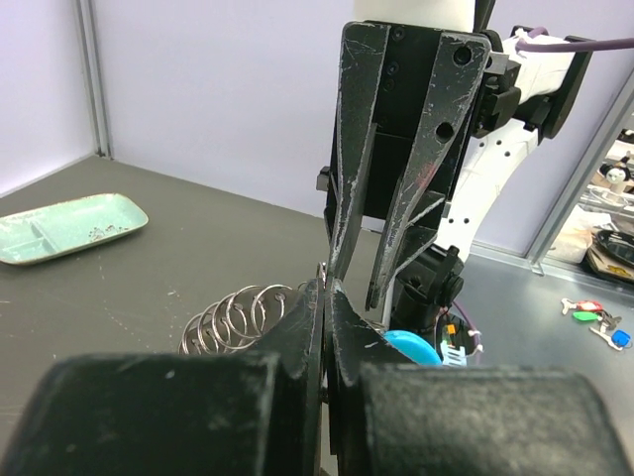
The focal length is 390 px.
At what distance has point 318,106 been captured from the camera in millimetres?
759

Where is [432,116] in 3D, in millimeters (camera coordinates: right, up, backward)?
(48, 53, -169)

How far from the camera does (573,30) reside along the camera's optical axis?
608 millimetres

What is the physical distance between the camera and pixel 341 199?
0.171 m

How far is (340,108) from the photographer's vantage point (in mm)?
178

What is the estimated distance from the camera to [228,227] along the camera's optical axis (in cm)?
73.5

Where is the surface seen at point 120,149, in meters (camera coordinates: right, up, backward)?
(-0.491, 0.217, -0.934)

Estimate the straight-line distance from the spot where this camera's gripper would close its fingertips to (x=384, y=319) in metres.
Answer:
0.468

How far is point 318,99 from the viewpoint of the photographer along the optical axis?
2.469ft

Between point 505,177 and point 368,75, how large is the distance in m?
0.397

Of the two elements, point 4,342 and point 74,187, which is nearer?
point 4,342

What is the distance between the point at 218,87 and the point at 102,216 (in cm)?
34.2

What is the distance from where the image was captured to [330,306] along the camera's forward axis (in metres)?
0.111

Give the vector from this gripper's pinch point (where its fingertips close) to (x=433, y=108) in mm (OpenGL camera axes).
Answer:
(48, 76, -19)

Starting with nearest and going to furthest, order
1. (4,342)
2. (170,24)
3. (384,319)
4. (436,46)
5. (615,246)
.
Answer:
1. (436,46)
2. (4,342)
3. (384,319)
4. (170,24)
5. (615,246)

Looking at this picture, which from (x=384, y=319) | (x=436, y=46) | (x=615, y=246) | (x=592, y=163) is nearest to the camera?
(x=436, y=46)

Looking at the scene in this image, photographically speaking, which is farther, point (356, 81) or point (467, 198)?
point (467, 198)

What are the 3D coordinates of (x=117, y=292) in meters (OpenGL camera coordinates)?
(-0.294, -0.077, -0.552)

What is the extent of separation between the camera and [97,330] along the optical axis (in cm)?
49.4

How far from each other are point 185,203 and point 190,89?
0.245 metres

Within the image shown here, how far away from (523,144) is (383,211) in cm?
36.5

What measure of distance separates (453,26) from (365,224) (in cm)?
65.1

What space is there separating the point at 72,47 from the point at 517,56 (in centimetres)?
84.4

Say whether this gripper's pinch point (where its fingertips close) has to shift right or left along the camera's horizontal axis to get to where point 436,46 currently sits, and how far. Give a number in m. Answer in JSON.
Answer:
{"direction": "right", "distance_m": 0.050}

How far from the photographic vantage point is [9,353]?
1.465 feet

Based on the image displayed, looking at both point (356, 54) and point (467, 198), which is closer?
point (356, 54)

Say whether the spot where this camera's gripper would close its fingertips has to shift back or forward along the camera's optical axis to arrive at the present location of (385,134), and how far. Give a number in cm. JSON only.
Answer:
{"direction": "forward", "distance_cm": 4.6}
